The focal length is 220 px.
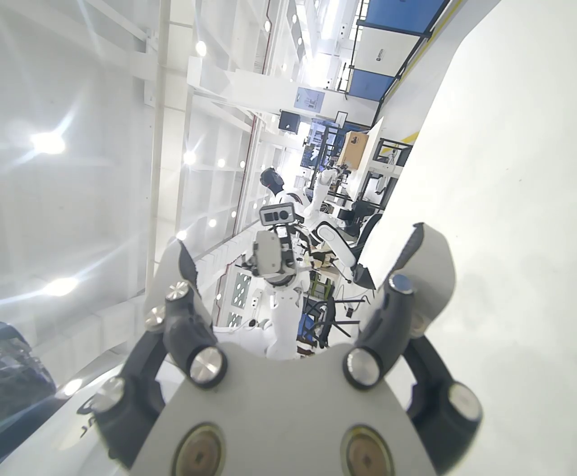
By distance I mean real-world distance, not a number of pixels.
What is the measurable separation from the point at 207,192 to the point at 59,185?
2642 mm

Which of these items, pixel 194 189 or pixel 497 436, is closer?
pixel 497 436

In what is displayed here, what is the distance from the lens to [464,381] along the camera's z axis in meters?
0.200

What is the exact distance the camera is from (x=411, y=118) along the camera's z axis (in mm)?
2399

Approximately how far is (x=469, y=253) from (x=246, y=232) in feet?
21.355

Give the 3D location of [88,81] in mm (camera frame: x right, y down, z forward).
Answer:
(-2845, -2058, 2792)

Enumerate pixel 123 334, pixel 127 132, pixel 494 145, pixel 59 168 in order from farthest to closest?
1. pixel 123 334
2. pixel 127 132
3. pixel 59 168
4. pixel 494 145

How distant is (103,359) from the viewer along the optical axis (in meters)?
4.321

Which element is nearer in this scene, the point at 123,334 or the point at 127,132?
the point at 127,132

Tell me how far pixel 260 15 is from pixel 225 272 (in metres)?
6.693

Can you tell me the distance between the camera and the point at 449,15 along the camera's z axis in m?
2.090

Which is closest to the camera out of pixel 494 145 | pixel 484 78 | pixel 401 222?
pixel 494 145

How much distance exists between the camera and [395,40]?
2797 mm

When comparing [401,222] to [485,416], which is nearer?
[485,416]

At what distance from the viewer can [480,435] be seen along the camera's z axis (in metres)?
0.169

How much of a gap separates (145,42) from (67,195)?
9.303ft

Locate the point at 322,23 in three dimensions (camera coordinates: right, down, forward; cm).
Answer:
(77.6, -496.7, 489.3)

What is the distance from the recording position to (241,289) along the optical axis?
5.830 metres

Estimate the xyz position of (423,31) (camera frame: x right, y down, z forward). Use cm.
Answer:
(166.2, -248.4, 254.4)

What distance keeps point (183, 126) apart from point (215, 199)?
2.198 metres

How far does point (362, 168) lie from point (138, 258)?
5050 millimetres

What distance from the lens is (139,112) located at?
3.616 metres

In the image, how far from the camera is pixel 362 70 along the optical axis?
11.753 feet
